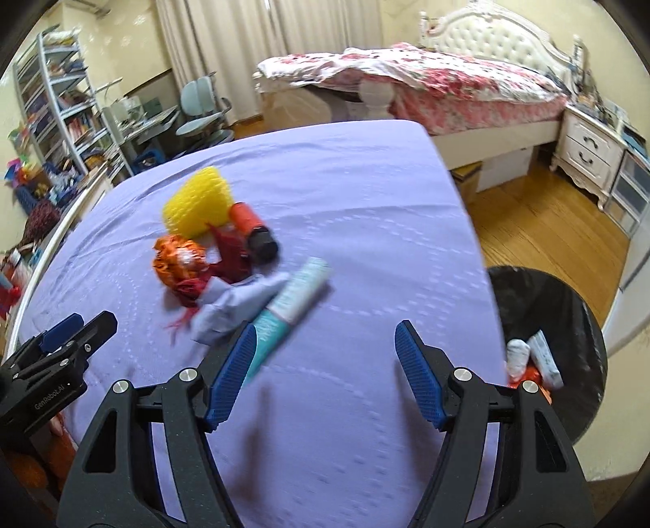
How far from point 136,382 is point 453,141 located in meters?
1.011

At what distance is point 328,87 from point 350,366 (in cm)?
81.2

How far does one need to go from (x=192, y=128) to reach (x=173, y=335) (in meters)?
2.251

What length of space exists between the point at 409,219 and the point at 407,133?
0.635ft

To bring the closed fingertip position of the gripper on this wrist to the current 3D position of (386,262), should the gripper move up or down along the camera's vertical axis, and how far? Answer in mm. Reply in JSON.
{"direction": "up", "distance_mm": 36}

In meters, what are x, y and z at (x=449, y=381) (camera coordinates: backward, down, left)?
(-0.070, 0.040, -0.041)

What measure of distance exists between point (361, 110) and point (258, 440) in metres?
0.842

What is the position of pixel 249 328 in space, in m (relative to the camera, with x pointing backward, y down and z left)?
(-0.103, 0.029, 0.034)

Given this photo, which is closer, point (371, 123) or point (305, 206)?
point (305, 206)

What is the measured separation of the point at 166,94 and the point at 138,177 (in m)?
2.417

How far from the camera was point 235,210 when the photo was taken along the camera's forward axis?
0.208m

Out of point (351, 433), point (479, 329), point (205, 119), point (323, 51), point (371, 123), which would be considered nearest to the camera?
point (351, 433)

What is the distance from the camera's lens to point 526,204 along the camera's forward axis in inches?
38.95

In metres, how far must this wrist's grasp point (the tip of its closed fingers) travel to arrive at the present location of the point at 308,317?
0.025

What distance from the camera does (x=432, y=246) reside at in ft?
0.553

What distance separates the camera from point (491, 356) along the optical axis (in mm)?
110

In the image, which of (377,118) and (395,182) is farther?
(377,118)

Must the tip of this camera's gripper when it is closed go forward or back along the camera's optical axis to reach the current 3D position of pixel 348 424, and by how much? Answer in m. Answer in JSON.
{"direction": "back", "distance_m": 0.024}

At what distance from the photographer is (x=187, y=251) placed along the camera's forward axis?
175mm

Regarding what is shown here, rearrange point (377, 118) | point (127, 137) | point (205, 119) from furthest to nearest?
point (205, 119) > point (127, 137) > point (377, 118)

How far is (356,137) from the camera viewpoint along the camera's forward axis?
0.312 m

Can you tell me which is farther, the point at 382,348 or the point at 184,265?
the point at 184,265

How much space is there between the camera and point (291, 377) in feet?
0.417

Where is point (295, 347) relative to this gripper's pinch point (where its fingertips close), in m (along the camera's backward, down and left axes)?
(-0.010, 0.013, 0.019)

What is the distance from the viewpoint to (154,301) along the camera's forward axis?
0.601ft

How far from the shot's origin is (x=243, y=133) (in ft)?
7.295

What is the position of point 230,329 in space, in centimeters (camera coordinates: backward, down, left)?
(-13.8, 4.0, 5.7)
